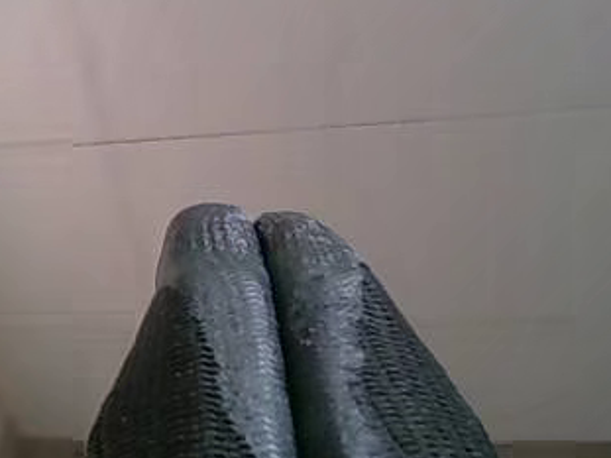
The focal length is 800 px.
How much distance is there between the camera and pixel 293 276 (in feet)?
0.251

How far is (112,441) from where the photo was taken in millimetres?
63

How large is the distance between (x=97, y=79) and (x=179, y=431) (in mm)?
561

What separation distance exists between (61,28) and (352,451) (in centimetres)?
54.6

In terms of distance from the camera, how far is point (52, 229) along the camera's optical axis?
0.713 m

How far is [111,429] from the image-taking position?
0.064 metres

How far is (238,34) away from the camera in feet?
1.841

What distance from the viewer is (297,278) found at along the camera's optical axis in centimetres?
7.6

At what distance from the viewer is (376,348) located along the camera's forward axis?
0.068 metres

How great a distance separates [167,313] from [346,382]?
0.017 meters

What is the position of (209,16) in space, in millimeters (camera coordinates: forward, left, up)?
(549, 68, 150)

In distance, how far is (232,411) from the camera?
6.0cm

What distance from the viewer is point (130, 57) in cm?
57.2

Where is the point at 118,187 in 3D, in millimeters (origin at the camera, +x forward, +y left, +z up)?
(674, 162, 35)

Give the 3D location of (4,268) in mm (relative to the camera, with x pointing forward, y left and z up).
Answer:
(749, 292, -40)
